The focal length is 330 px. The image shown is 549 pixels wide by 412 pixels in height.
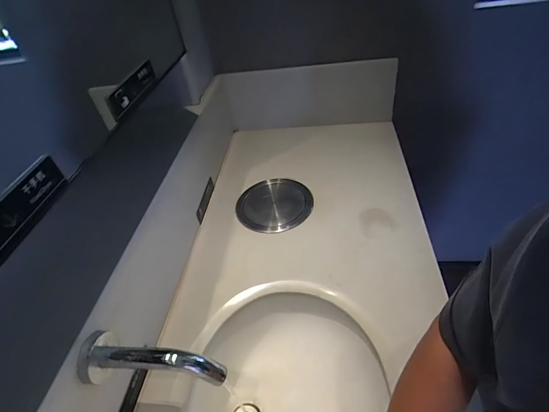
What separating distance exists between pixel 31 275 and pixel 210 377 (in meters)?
0.436

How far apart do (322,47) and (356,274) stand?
58.9 cm

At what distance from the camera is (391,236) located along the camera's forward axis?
0.728m

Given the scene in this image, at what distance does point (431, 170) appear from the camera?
125.3cm

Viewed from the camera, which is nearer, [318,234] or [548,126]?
[318,234]

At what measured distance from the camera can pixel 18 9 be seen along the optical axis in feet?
3.099

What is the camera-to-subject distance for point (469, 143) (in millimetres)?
1210

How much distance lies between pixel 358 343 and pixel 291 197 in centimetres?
37.4

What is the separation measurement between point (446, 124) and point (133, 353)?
1.147 m

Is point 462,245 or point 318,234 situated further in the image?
point 462,245

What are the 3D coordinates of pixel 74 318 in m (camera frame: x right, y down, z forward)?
(-0.412, 0.232, 0.688)

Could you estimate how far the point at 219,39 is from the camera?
0.896 metres

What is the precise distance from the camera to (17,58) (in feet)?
3.461

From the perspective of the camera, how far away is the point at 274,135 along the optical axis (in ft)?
3.404

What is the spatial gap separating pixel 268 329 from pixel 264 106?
2.462 ft

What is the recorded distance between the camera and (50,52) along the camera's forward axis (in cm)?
105.2

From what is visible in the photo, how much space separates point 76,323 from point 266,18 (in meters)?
0.773

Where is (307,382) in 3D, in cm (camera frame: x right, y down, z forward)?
(6.6, 34.9, 66.1)

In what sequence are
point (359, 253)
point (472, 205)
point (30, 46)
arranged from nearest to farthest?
1. point (359, 253)
2. point (30, 46)
3. point (472, 205)

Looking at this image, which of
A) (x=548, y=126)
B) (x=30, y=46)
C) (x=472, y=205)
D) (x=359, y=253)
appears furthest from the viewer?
(x=472, y=205)

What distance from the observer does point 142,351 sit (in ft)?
1.466

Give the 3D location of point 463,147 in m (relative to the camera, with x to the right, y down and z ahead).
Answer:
(0.686, -0.213, 1.211)

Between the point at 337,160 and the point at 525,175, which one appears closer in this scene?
the point at 337,160
